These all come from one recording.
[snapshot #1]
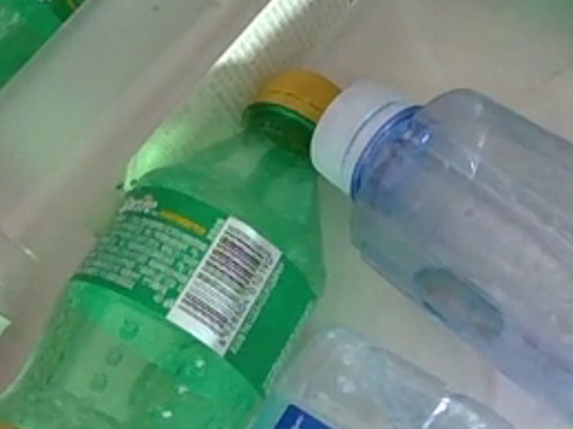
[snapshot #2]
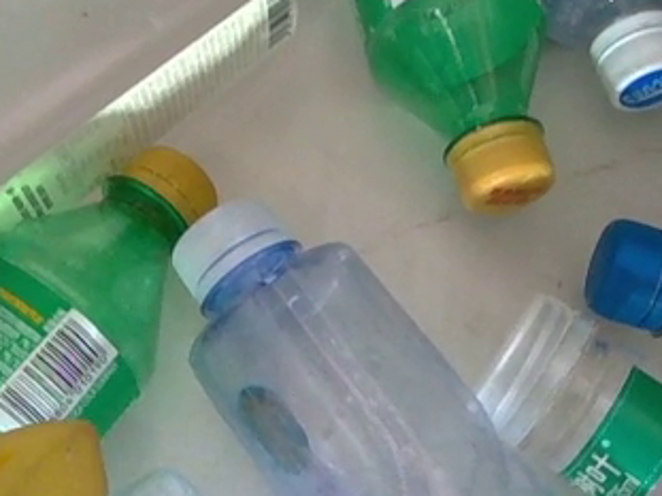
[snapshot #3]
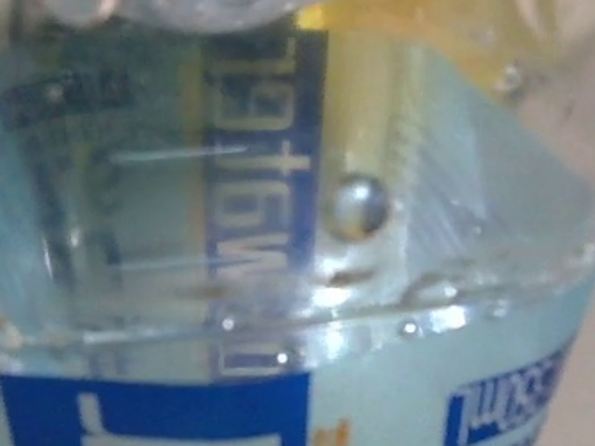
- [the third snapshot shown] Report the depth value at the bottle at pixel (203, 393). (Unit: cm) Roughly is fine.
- It's 4 cm away.
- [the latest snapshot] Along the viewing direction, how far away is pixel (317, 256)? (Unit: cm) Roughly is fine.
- It's 5 cm away.
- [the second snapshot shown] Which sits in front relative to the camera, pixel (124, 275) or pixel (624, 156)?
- Pixel (124, 275) is in front.
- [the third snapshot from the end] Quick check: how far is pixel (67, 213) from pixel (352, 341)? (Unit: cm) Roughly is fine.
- Roughly 9 cm.
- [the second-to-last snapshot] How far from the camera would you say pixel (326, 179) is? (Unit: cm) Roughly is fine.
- Maybe 28 cm.
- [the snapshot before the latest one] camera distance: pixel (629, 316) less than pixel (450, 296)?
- Yes.
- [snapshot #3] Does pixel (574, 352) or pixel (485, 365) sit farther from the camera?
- It would be pixel (574, 352).
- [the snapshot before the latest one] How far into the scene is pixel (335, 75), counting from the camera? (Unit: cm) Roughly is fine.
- Depth: 30 cm.
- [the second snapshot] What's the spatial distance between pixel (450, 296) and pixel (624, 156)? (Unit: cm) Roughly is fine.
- I'd say 9 cm.
